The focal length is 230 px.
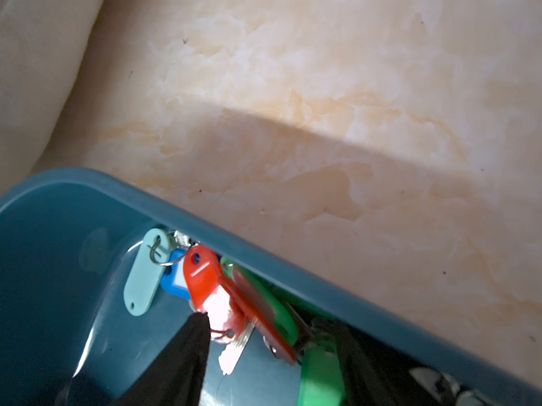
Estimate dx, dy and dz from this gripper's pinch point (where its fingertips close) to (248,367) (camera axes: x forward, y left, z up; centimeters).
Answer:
(2.4, 1.2, -3.1)

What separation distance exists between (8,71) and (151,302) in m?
0.128

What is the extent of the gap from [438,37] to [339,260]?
128 millimetres

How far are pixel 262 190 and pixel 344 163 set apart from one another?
0.049 meters

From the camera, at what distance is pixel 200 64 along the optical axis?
0.159 meters

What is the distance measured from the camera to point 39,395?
0.401ft

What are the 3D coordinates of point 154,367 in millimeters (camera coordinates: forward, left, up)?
(68, 34, -45)

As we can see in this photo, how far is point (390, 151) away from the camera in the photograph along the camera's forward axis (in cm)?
12.2

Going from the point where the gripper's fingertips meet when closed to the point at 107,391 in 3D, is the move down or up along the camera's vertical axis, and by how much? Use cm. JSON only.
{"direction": "down", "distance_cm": 5.4}

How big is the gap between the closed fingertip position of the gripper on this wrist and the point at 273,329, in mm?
8

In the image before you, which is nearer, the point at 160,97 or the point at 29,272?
the point at 29,272

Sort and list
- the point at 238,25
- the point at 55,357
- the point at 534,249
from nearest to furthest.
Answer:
the point at 534,249, the point at 55,357, the point at 238,25

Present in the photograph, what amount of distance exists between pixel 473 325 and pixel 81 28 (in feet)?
0.833

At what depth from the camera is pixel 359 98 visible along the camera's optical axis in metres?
0.131

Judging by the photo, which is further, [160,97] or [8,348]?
[160,97]

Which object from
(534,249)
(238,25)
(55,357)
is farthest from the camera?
(238,25)

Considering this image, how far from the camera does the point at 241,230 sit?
13.3 centimetres

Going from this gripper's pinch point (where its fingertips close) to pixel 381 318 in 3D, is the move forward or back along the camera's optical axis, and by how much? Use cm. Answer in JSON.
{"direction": "back", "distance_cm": 4.3}

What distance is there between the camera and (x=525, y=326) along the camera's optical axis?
99mm

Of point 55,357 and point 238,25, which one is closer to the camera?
point 55,357

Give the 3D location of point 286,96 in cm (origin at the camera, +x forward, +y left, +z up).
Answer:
(14.1, -1.0, 6.2)

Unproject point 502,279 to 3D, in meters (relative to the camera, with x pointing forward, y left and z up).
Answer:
(0.103, -0.104, -0.032)

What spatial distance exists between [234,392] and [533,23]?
237 mm

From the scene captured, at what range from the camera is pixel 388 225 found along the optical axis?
0.117m

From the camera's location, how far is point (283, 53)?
0.146 metres

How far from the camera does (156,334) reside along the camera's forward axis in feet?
0.438

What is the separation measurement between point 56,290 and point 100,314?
3.2cm
